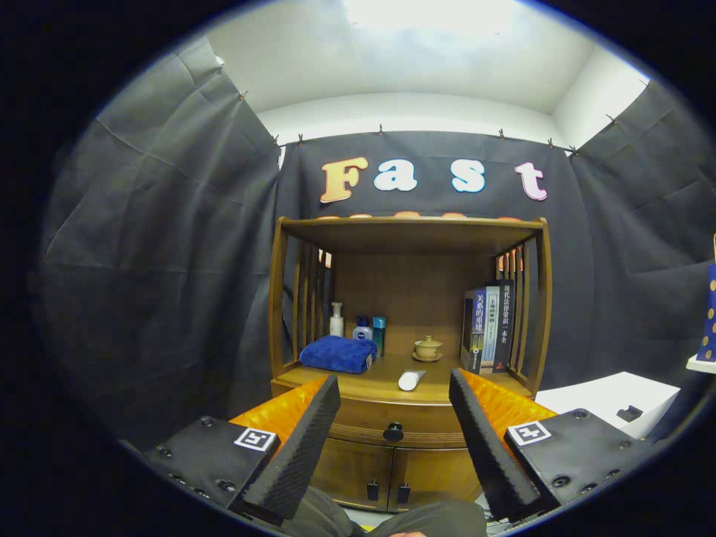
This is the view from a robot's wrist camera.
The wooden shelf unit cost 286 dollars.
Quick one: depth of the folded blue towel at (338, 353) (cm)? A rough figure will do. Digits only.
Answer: 60
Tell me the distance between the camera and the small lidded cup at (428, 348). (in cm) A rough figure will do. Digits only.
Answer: 67
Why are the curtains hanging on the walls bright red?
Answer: The curtains aren't bright red; they are dark grey or black.
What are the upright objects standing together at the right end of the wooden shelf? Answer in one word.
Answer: Books
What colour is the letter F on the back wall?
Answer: The letter F is orange-yellow with a pinkish edge.
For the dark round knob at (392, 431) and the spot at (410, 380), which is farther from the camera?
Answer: spot at (410, 380)
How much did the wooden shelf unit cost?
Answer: The wooden shelf unit cost 286 dollars.
